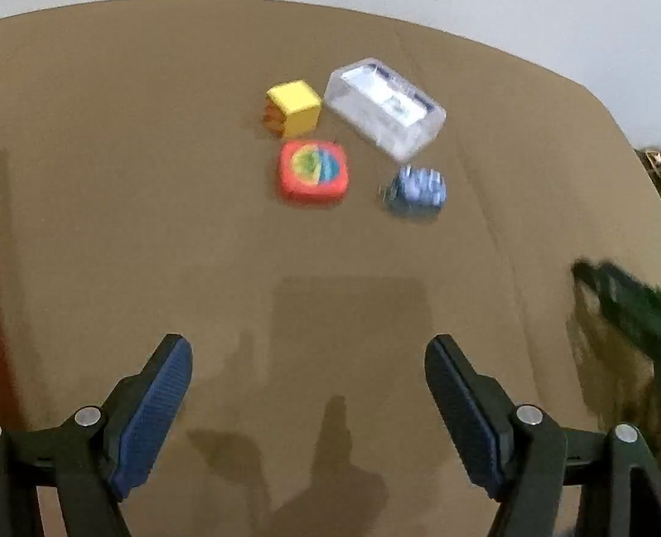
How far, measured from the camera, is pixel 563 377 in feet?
0.751

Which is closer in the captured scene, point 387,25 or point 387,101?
point 387,101

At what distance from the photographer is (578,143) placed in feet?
1.263

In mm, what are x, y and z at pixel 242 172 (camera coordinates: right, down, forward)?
(-59, -65, 241)

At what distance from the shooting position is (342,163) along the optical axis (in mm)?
238

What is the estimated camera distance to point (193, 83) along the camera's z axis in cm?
27.3

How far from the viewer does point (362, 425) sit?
0.614ft

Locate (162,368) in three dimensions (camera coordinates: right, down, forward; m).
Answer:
(-0.044, 0.027, 0.090)

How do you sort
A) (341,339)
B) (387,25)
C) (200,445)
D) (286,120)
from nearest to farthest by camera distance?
(200,445) → (341,339) → (286,120) → (387,25)

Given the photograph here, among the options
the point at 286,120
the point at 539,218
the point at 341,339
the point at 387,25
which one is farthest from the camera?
the point at 387,25

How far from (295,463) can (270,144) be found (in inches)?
8.25

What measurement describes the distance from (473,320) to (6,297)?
11.63 inches

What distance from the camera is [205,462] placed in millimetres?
160

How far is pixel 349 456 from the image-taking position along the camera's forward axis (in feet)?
0.584

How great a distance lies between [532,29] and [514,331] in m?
0.490

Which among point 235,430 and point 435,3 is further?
point 435,3

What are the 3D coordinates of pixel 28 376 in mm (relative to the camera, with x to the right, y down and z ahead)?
(-163, 64, 149)

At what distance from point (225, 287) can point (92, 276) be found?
3.17 inches

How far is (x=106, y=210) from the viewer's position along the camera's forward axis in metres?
0.205

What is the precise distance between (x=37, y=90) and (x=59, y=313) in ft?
0.750

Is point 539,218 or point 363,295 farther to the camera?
point 539,218

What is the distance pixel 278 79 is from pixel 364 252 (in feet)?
0.594

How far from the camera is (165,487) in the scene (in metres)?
0.148
